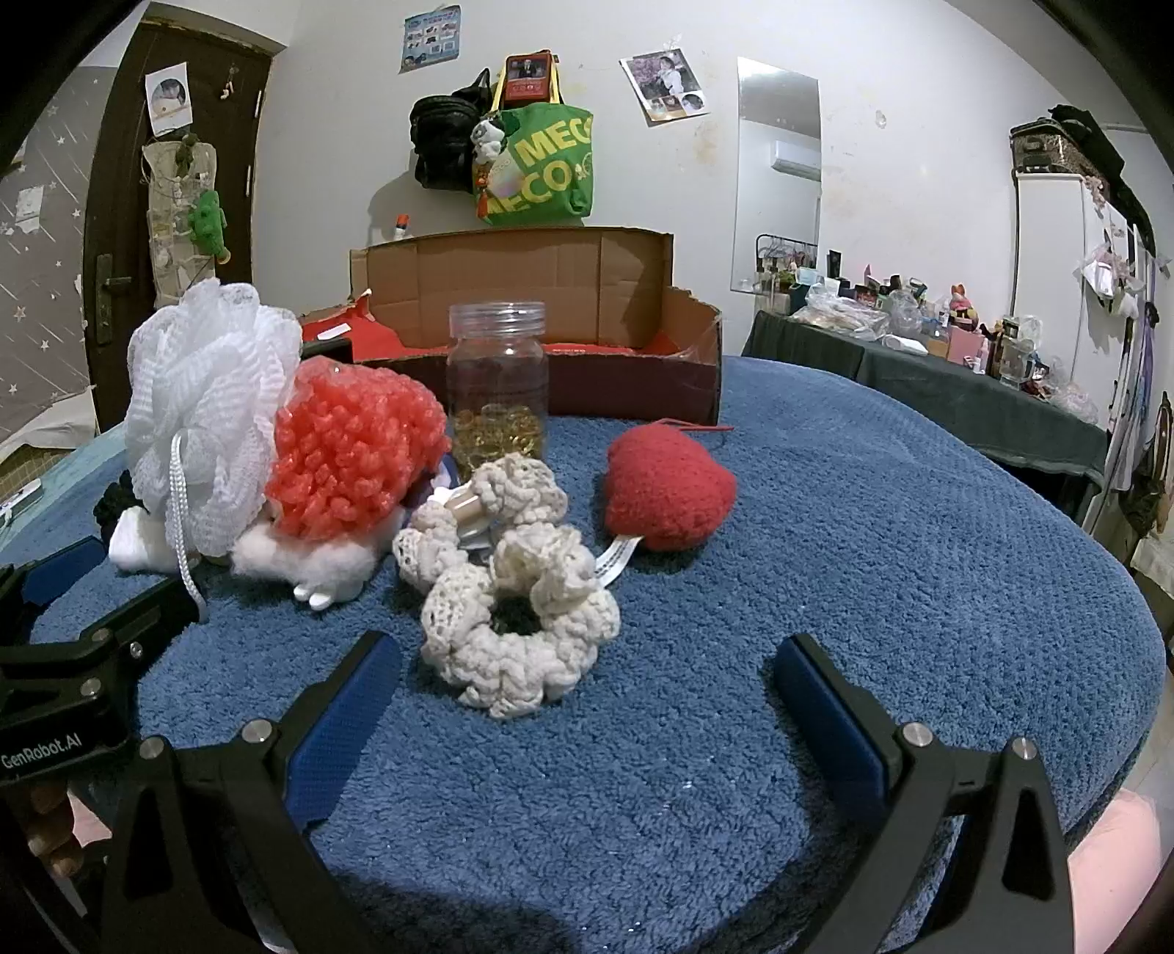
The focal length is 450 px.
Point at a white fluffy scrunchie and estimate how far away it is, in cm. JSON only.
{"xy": [507, 674], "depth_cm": 8.8}
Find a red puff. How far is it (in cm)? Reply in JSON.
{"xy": [356, 432], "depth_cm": 10.8}
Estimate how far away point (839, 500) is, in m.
0.187
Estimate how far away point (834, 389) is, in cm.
40.6
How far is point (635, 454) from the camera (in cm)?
15.9
